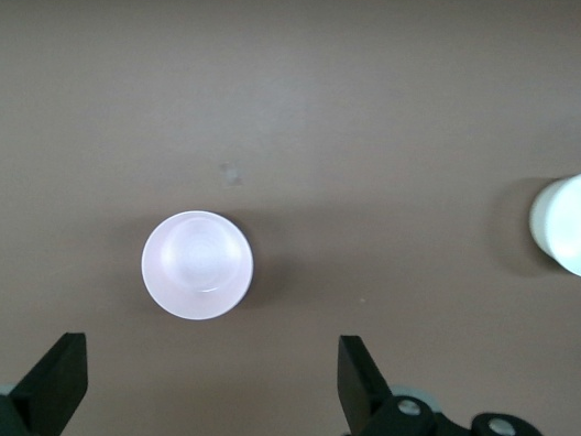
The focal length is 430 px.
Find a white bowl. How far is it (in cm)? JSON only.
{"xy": [566, 225], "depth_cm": 46.8}
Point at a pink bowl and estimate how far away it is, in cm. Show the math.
Position in the image: (197, 264)
Endpoints: (141, 265), (253, 265)
Size in pixels = 253 − 141 = 112 px
Actual size ≈ 12.5 cm
Depth = focal length × actual size ÷ size in pixels = 430 × 12.5 ÷ 112 = 48.0 cm
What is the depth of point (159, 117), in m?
0.49
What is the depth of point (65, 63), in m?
0.48
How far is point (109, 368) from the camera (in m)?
0.51
